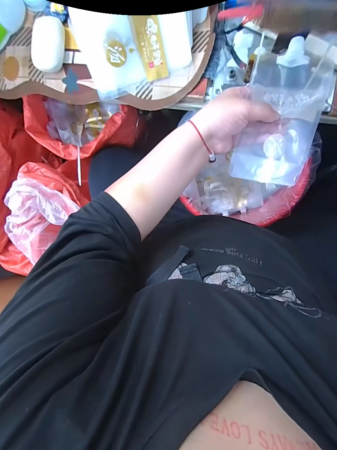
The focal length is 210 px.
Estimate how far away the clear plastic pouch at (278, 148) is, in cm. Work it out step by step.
Opposite edges: (315, 71), (283, 186)
Real size ≈ 18.0 cm
Size in the image = √((315 - 283)² + (186 - 71)²) = 119 px
Distance = focal length × real size / size in the image = 210 × 18.0 / 119 = 31.8 cm
